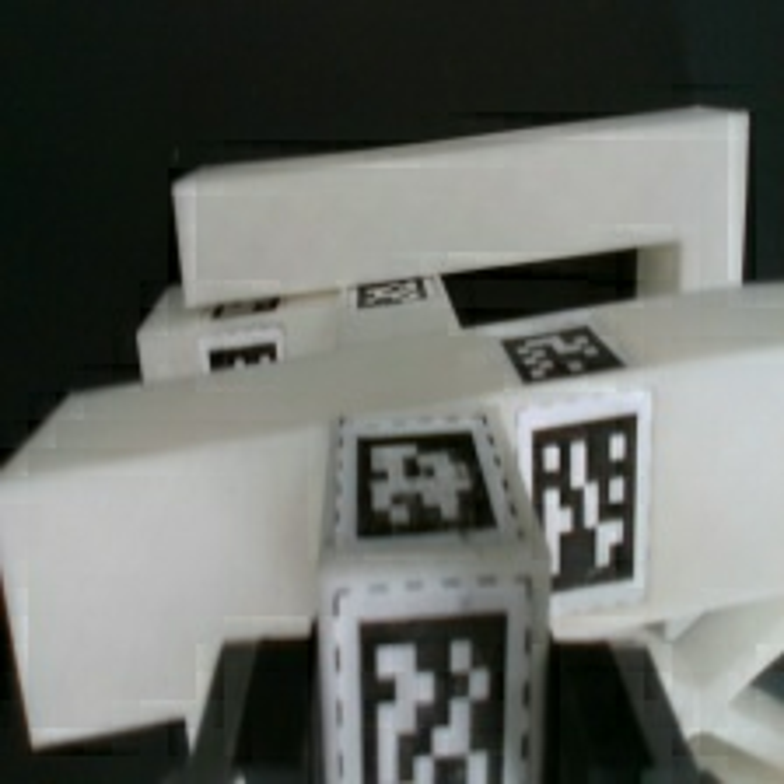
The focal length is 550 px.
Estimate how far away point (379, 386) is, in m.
0.119
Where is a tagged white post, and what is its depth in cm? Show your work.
Pixel: (428, 561)
Edge pixels: (320, 596), (547, 596)
Apparent size = 547 - 320 = 227 px
Actual size ≈ 2.9 cm
Distance = focal length * actual size / apparent size = 550 * 2.9 / 227 = 7.0 cm
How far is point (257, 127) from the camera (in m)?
0.187
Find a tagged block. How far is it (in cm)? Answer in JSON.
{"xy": [579, 474], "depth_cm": 11.0}
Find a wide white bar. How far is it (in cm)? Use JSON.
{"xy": [194, 474], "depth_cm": 10.9}
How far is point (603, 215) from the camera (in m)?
0.167
